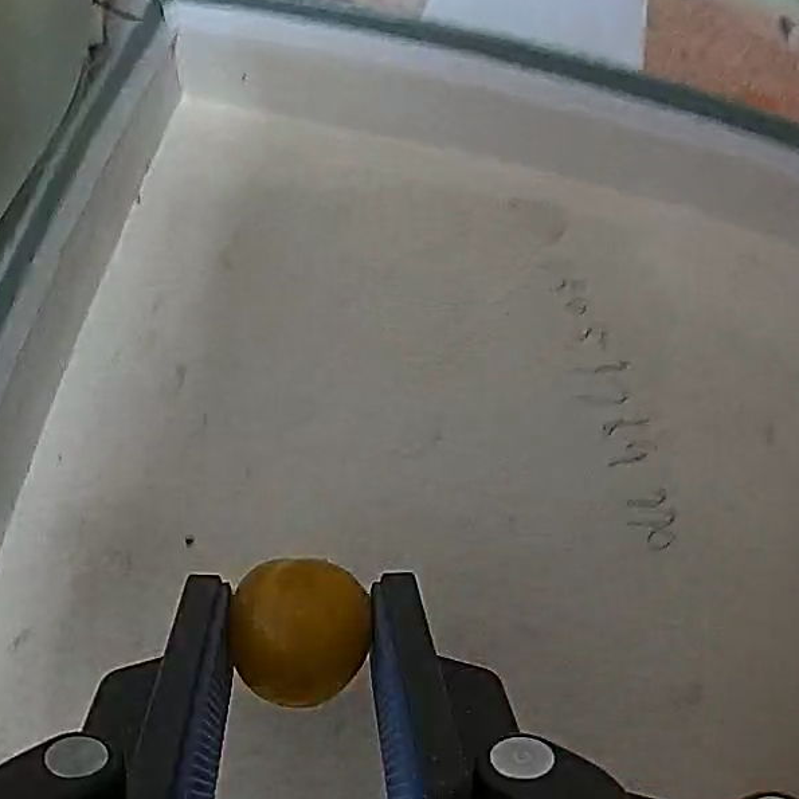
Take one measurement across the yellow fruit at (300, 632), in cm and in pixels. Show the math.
Actual span ≈ 2.2 cm
Edges: (300, 556), (300, 708)
Span in pixels = 708 − 556 = 152 px
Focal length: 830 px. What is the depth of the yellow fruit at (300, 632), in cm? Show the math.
Distance = focal length × actual span / span in pixels = 830 × 2.2 / 152 = 12.0 cm
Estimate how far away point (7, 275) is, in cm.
13.7
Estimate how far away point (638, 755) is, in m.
0.131
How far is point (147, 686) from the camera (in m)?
0.096
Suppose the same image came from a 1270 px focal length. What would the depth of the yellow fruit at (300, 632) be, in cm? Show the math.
Distance = focal length × actual span / span in pixels = 1270 × 2.2 / 152 = 18.4 cm
